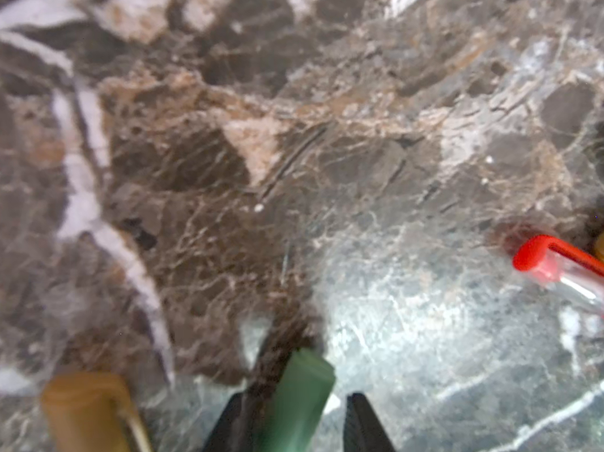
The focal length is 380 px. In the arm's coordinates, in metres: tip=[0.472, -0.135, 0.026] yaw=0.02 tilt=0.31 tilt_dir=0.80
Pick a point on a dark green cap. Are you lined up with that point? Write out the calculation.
Dark green cap: at (291, 423)
Spot straight below the gripper: (298, 411)
Offset right in the image ≈ -0.002 m
Offset up in the image ≈ -0.001 m
Image right, in the arm's axes = (cos(yaw), sin(yaw)) = (cos(0.02), sin(0.02)) = (1.000, 0.020)
Image up, in the arm's axes = (-sin(yaw), cos(yaw)) = (-0.020, 1.000)
Move = offset right × image right + offset up × image up = -0.002 × (1.000, 0.020) + (-0.001) × (-0.020, 1.000) = (-0.002, -0.001) m
Goal = tip + move = (0.472, -0.135) + (-0.002, -0.001) = (0.470, -0.136) m
Distance to move = √((-0.002)² + (-0.001)²) = 0.002 m
Lined up (within 0.02 m)? 0.002 < 0.02, so yes
